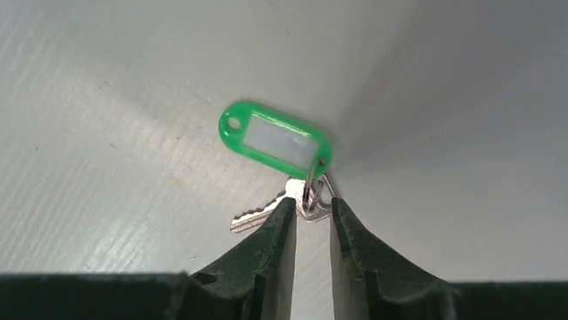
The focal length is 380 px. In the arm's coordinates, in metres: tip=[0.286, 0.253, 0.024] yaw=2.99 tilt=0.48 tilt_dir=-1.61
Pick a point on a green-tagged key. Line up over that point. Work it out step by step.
Green-tagged key: at (262, 135)
Where the gripper would land: (314, 188)
Gap right in the image ≈ -0.022 m
Gap up in the image ≈ 0.023 m
Image right, in the arm's axes = (cos(yaw), sin(yaw)) = (cos(2.99), sin(2.99)) = (-0.989, 0.151)
Image up, in the arm's axes = (-sin(yaw), cos(yaw)) = (-0.151, -0.989)
Move = gap right × image right + gap up × image up = -0.022 × (-0.989, 0.151) + 0.023 × (-0.151, -0.989) = (0.018, -0.026) m
New position = tip + move = (0.286, 0.253) + (0.018, -0.026) = (0.304, 0.227) m
Distance to move = √(0.018² + (-0.026)²) = 0.032 m
Already lined up (within 0.02 m)? 0.032 ≥ 0.02, so no
